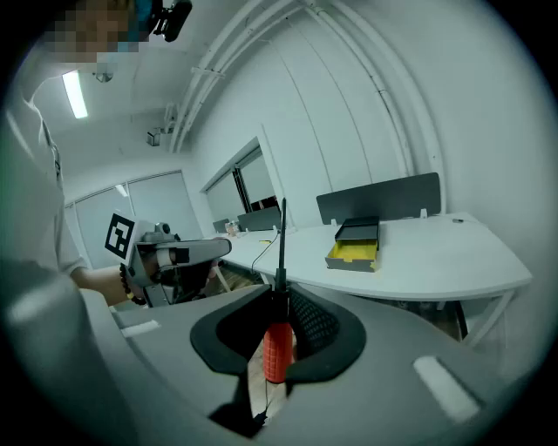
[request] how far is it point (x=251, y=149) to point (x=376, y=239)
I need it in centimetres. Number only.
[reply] 162.9
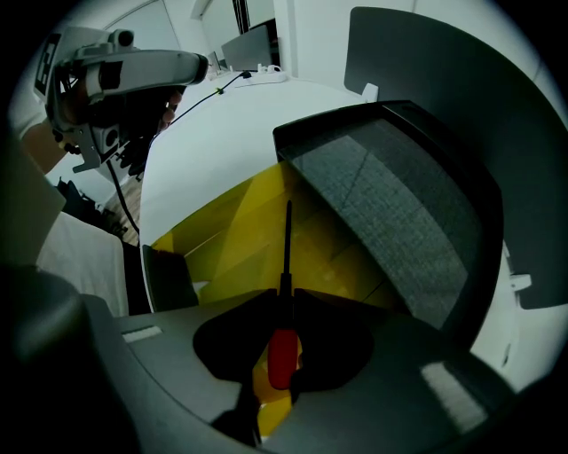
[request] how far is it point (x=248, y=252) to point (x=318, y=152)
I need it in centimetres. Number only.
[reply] 11.2
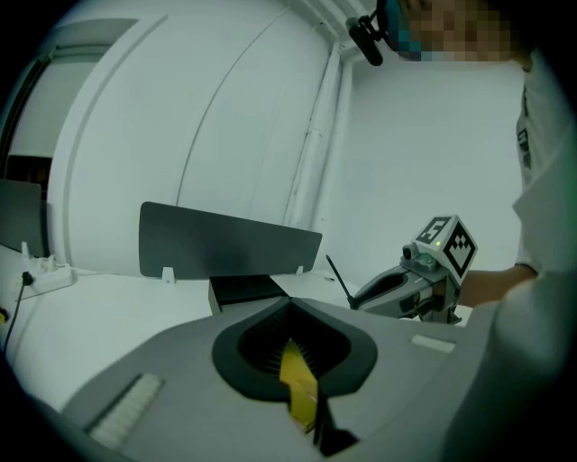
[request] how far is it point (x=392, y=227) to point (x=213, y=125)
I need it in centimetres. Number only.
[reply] 101.3
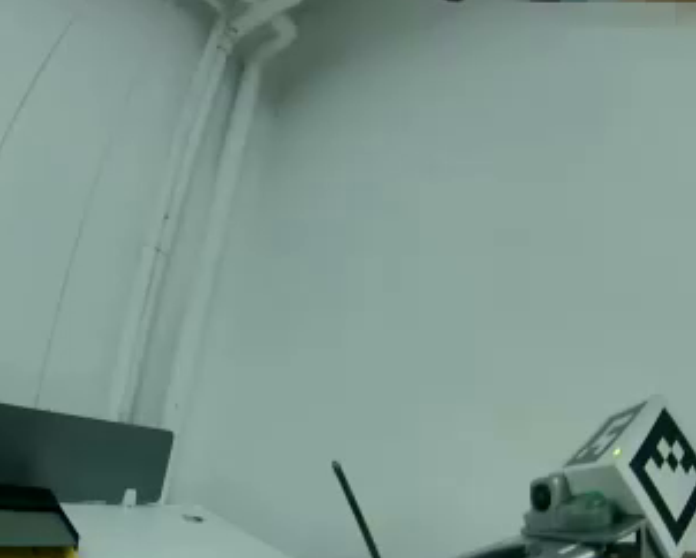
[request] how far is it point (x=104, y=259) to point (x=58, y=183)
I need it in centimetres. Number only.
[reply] 27.3
